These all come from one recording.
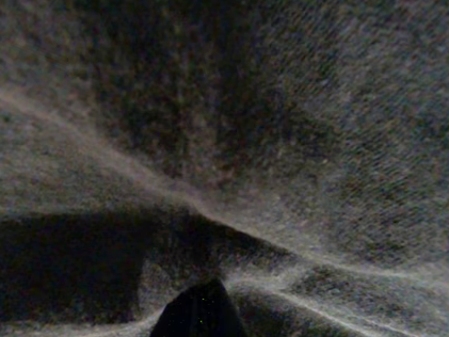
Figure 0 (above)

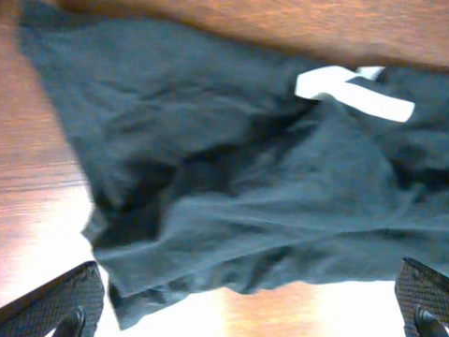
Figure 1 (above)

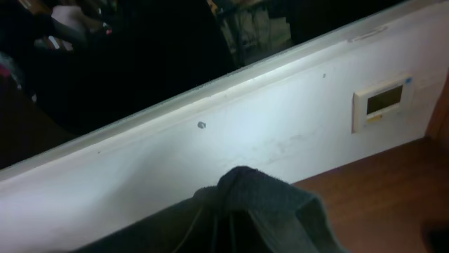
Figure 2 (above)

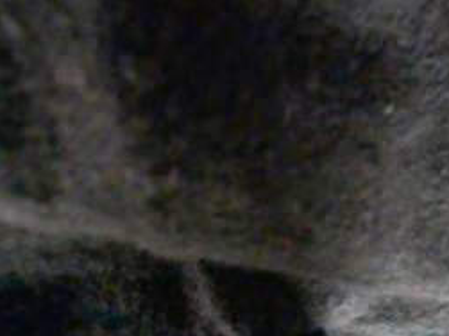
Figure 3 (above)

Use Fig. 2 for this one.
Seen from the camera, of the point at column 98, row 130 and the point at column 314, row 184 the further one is the point at column 314, row 184.
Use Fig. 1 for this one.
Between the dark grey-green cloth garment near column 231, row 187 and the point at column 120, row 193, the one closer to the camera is the dark grey-green cloth garment near column 231, row 187.
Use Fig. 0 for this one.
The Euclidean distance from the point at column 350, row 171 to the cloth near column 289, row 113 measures 0.7 inches.
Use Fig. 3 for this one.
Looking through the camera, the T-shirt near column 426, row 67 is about 2.4 inches away.
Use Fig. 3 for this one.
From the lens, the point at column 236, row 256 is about 3.1 inches away.
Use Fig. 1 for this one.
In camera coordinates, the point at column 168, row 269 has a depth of 8.7 inches.
